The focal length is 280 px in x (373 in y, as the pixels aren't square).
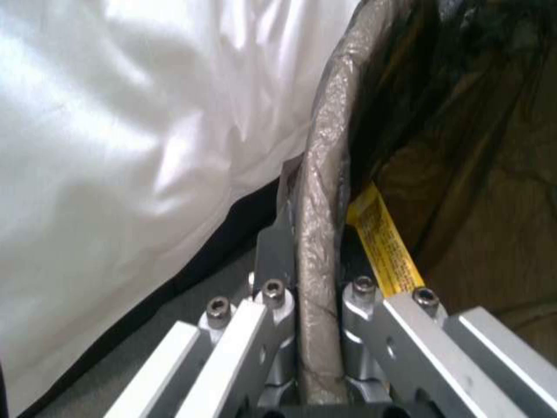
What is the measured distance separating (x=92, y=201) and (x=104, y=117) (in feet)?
0.137

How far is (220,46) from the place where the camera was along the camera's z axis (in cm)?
21.5

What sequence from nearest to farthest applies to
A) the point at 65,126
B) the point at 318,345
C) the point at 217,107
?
the point at 318,345
the point at 65,126
the point at 217,107

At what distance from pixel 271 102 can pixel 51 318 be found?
0.219 m

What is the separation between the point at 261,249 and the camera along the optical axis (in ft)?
0.393

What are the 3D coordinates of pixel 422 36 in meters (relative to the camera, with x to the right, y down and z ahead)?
(0.084, -0.074, 0.156)

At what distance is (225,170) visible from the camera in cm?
25.8

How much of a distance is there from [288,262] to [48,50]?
158mm

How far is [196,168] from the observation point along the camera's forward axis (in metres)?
0.233

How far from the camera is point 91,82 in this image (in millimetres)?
168

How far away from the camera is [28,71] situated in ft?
0.482

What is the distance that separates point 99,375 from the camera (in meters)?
0.334

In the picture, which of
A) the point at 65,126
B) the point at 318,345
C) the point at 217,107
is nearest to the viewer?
the point at 318,345

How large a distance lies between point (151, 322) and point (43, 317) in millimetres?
185

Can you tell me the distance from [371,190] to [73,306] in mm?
233

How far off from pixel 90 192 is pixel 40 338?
97mm

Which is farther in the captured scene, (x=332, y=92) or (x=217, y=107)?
(x=217, y=107)

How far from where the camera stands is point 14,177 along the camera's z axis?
0.151m

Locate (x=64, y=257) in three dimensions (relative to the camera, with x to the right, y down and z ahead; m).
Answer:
(-0.140, 0.023, 0.184)

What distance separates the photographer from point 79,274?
198mm

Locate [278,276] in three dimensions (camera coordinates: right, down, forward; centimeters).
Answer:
(0.1, 1.9, 10.9)

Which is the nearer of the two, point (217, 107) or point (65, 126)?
point (65, 126)

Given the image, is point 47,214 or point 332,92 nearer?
point 332,92
